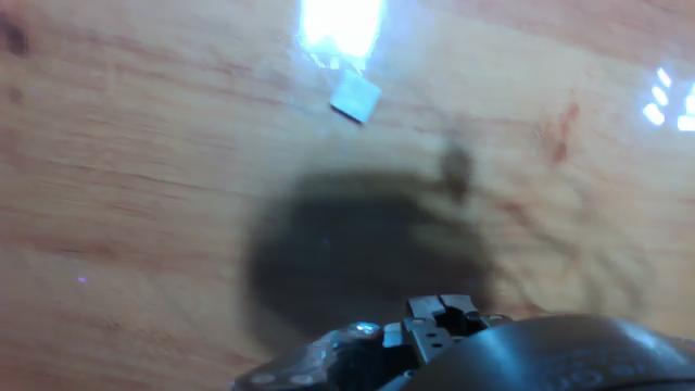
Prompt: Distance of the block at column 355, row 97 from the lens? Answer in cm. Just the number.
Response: 39.2

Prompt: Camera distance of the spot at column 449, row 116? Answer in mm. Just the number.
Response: 408

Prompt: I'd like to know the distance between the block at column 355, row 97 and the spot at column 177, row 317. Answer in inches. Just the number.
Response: 9.8

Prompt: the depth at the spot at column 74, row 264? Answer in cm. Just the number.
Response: 42.4

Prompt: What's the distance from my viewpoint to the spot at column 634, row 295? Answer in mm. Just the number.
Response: 446

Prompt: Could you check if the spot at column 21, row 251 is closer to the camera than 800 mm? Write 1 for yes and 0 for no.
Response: 1

